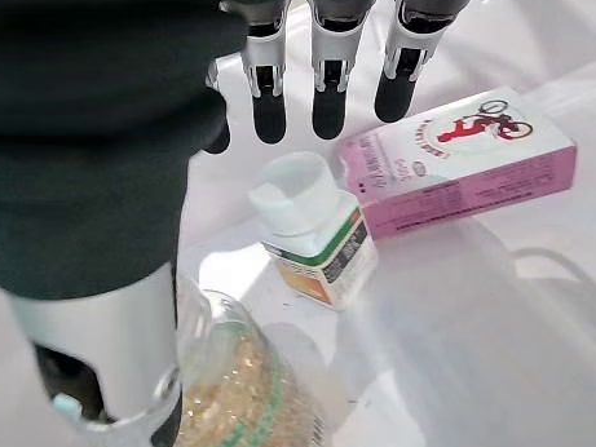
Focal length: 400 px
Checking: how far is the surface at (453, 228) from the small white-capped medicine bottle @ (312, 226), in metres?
0.075 metres
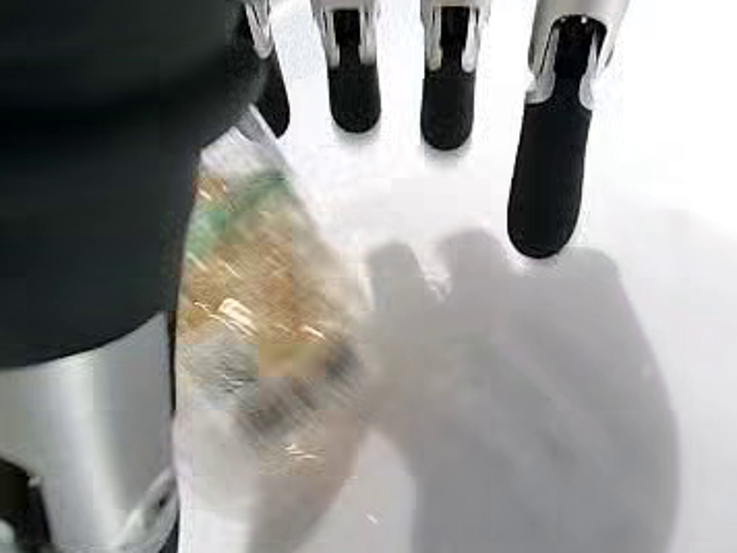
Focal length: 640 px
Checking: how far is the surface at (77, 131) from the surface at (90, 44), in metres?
0.006 metres
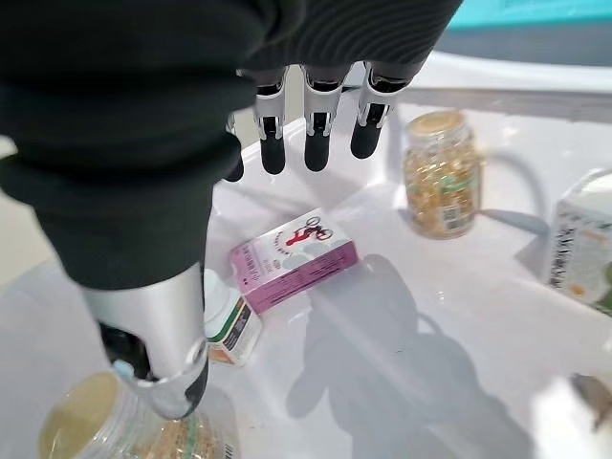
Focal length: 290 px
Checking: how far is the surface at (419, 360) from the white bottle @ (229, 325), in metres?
0.123 metres
